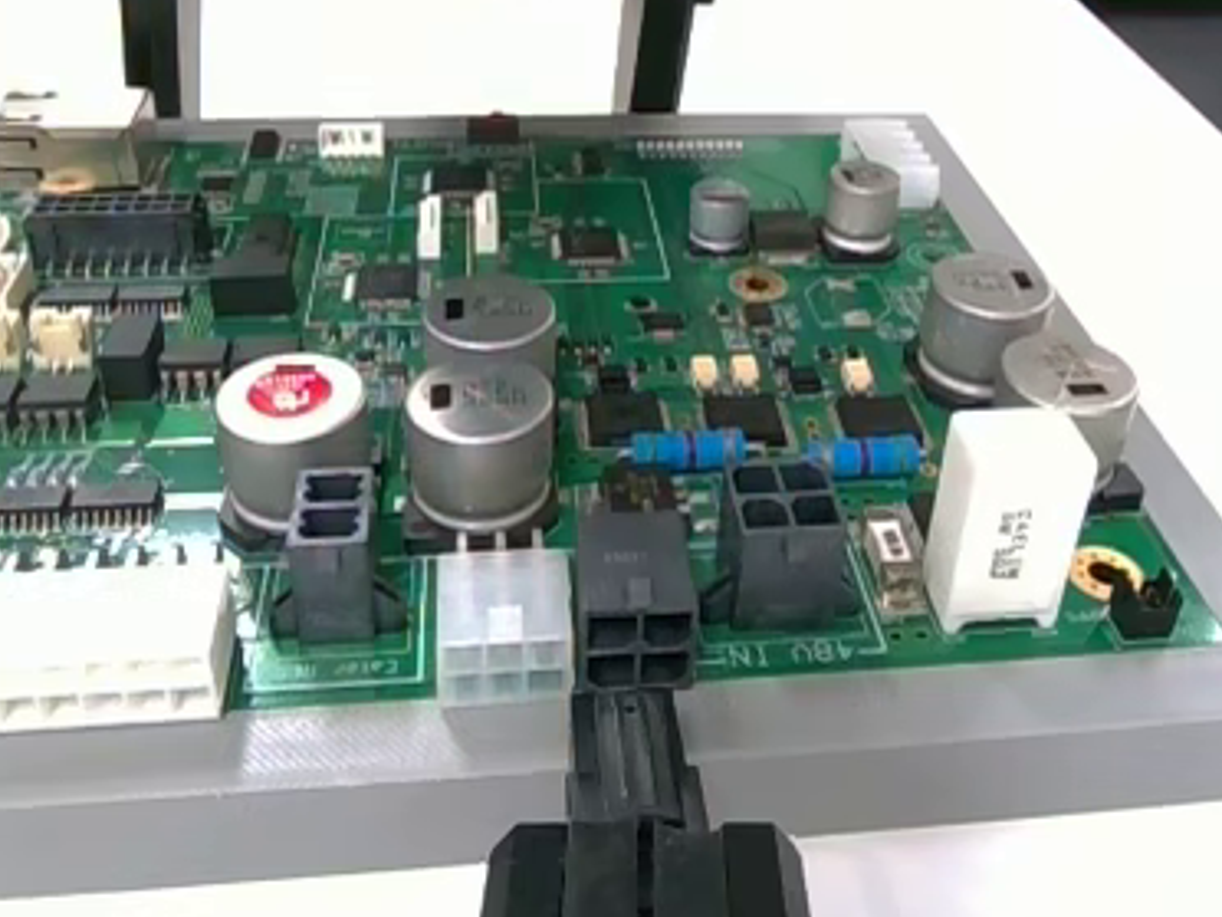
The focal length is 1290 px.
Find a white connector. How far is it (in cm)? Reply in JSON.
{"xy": [500, 658], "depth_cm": 13.6}
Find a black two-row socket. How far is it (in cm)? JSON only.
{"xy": [632, 589], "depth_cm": 13.7}
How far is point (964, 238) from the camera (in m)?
0.23
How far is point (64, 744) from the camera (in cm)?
12.8
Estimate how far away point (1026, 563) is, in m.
0.15
